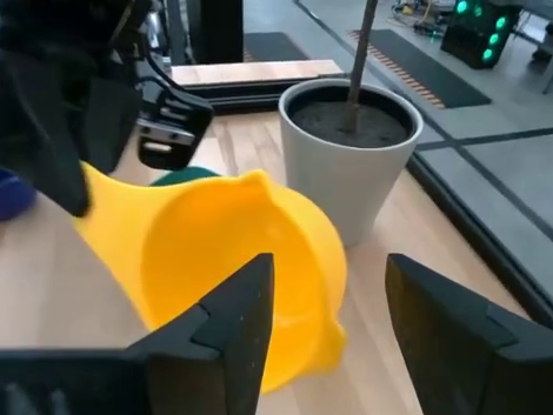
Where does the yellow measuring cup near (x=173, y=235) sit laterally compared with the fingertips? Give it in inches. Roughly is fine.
left 2 in

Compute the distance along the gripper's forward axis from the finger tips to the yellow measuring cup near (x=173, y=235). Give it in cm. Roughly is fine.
4 cm

